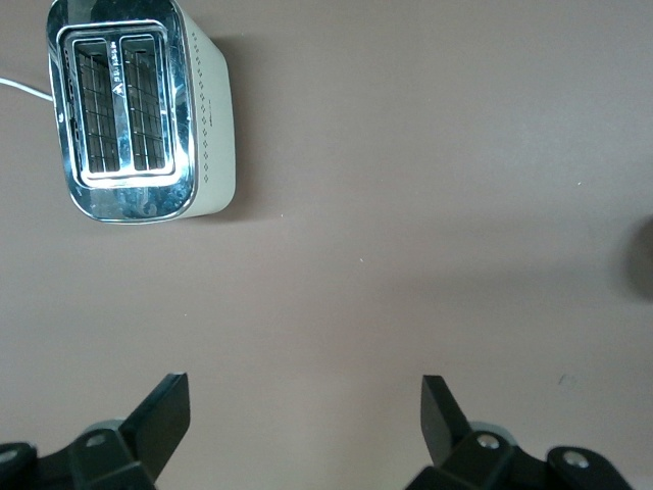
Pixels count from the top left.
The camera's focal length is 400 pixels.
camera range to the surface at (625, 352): 612 mm.
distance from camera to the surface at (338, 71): 576 mm.
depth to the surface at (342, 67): 575 mm.
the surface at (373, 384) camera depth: 636 mm.
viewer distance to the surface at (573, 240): 593 mm.
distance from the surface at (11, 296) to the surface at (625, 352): 988 mm.
